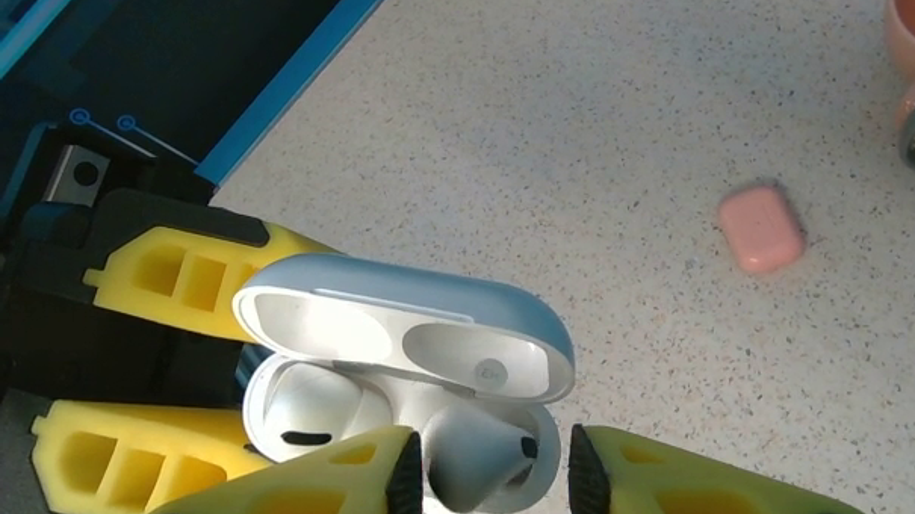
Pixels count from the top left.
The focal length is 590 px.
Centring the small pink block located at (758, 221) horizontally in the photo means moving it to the left.
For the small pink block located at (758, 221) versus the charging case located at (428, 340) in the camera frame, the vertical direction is up.
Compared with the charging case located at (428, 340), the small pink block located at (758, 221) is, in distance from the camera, farther.
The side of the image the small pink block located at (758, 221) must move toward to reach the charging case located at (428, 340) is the left.
